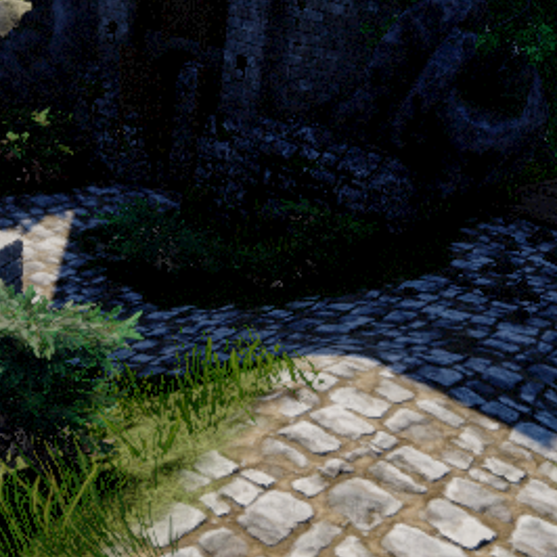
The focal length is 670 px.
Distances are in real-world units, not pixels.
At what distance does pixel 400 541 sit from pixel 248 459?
1.06 meters

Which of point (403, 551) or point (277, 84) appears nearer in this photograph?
point (403, 551)

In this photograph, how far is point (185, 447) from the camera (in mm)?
4135

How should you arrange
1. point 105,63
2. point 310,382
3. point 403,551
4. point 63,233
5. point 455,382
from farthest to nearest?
point 105,63
point 63,233
point 455,382
point 310,382
point 403,551

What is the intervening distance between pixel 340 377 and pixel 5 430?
2.29 m

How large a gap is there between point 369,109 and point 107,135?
254 inches

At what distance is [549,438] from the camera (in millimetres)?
4542

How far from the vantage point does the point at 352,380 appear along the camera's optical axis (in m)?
5.00

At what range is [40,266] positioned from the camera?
11.4 m

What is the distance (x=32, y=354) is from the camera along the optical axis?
410 cm

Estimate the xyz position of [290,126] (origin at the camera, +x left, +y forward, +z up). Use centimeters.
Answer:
(-30, 1267, 261)

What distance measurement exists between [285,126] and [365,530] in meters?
10.1

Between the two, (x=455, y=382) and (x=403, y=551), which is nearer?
(x=403, y=551)

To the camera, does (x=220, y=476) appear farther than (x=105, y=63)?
No

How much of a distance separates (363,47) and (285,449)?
1119 centimetres

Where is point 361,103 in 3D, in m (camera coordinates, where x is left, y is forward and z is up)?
(-1.45, 11.65, 2.82)

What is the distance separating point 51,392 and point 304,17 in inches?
381

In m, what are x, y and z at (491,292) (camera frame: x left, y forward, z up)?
(-2.56, 7.82, -0.19)

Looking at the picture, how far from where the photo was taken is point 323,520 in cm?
345

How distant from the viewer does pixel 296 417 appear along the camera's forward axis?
4402 mm

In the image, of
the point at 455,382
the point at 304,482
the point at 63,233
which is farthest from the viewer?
the point at 63,233

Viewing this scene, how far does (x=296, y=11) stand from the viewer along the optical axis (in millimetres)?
12288

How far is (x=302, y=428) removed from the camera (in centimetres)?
428
